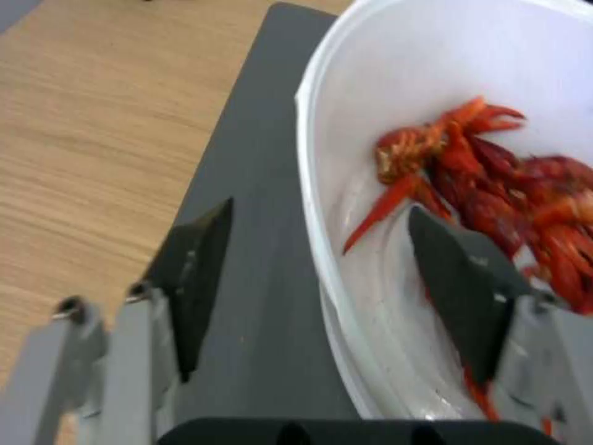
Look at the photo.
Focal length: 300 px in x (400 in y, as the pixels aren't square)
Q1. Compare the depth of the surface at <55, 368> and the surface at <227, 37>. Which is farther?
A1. The surface at <227, 37>

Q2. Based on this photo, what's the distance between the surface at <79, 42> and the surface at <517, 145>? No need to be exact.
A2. 0.38 m

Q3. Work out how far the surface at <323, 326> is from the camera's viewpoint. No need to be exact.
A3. 0.18 m

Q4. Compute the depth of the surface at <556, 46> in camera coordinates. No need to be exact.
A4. 0.18 m

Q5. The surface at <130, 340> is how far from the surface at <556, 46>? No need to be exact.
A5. 0.24 m

